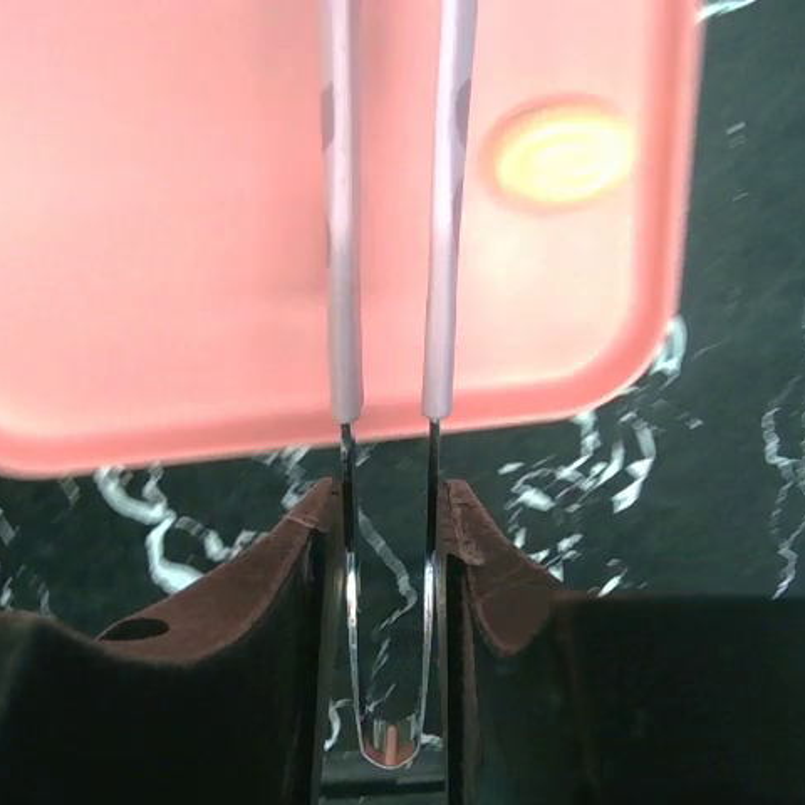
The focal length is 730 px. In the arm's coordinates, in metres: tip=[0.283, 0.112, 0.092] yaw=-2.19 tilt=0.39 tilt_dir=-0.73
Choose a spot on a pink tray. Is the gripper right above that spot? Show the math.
Pink tray: pixel (42, 158)
Spot straight below the gripper: (385, 347)
Offset right in the image ~ -0.086 m
Offset up in the image ~ 0.055 m
Image right, in the arm's axes = (cos(yaw), sin(yaw)) = (cos(-2.19), sin(-2.19)) = (-0.580, -0.814)
Image up, in the arm's axes = (-sin(yaw), cos(yaw)) = (0.814, -0.580)
Move = offset right * image right + offset up * image up = -0.086 * (-0.580, -0.814) + 0.055 * (0.814, -0.580) = (0.095, 0.038) m
Goal = tip + move = (0.283, 0.112) + (0.095, 0.038) = (0.378, 0.150) m
Distance to move = sqrt(0.095**2 + 0.038**2) = 0.102 m
Lined up (within 0.02 m)? 0.102 >= 0.02, so no
